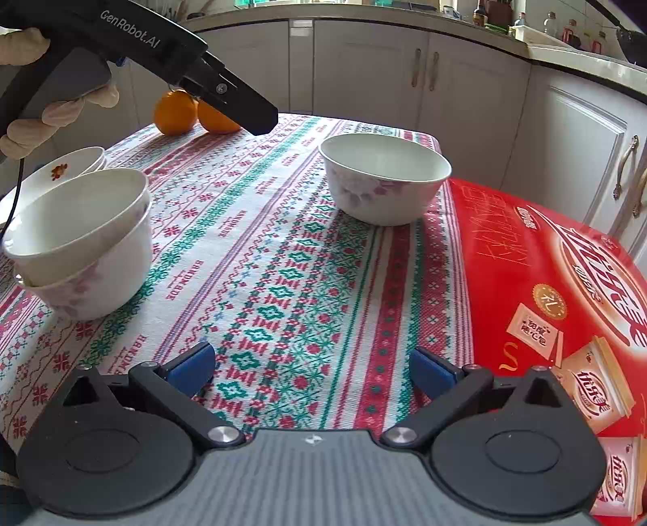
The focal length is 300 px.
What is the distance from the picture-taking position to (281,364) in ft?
0.49

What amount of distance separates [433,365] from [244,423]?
89 mm

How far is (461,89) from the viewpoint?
2.545 feet

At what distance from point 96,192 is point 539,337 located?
0.35 metres

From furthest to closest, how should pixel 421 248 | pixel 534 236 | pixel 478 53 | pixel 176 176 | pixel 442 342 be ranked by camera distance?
pixel 478 53 > pixel 176 176 > pixel 534 236 > pixel 421 248 > pixel 442 342

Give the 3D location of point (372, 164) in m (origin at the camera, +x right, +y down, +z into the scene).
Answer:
(0.057, -0.108, 0.270)

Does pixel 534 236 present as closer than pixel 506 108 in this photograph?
Yes

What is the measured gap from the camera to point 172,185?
296 mm

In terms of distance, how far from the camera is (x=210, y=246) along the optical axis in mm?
221

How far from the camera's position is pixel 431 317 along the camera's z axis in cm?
17.3

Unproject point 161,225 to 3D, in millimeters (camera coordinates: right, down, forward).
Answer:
(-135, -46, 242)

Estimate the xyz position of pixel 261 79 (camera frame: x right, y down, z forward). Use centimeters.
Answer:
(-18.8, -72.0, 91.0)

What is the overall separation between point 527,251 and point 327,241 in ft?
0.66

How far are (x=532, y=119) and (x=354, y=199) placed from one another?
951 mm

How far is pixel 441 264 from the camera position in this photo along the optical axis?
20.5 centimetres

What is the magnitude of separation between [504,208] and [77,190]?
42.3 centimetres

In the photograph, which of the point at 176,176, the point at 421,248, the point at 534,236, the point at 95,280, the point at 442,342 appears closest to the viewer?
the point at 95,280

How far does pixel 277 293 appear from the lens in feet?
0.62

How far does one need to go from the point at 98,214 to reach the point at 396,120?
1002 millimetres

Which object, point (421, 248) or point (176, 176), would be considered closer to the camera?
point (421, 248)

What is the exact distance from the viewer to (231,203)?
26.6 centimetres

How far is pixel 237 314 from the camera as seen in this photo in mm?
175
